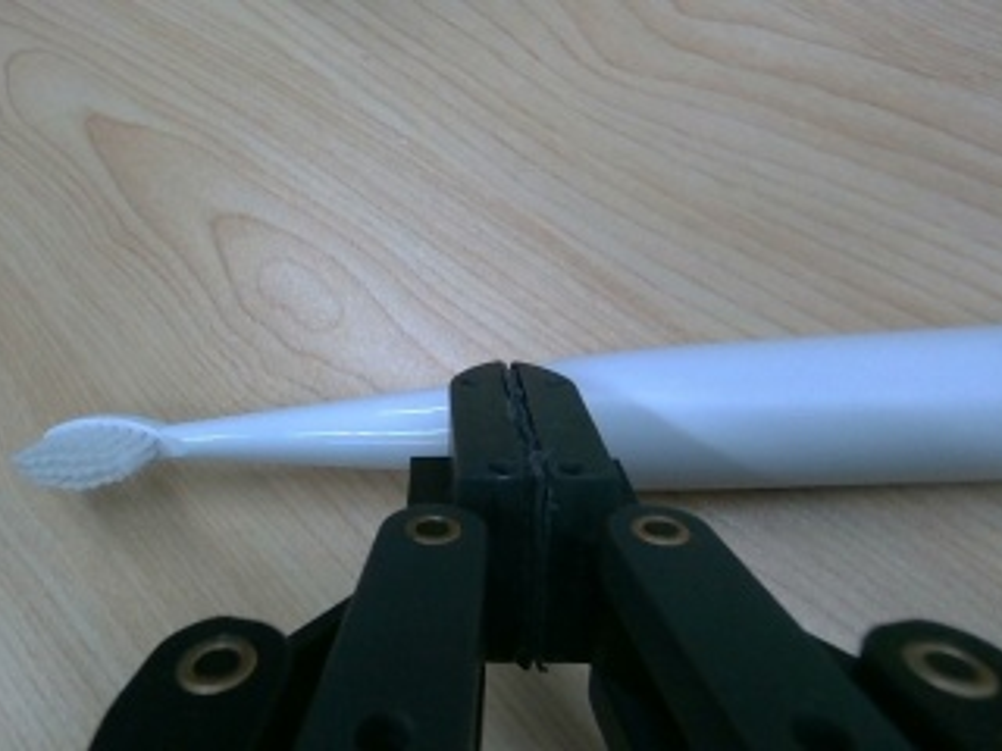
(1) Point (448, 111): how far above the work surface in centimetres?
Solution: Approximately 0.0 cm.
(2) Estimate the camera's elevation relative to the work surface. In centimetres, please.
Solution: Approximately 12.5 cm.
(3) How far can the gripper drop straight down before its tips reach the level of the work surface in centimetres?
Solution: Approximately 2.0 cm.
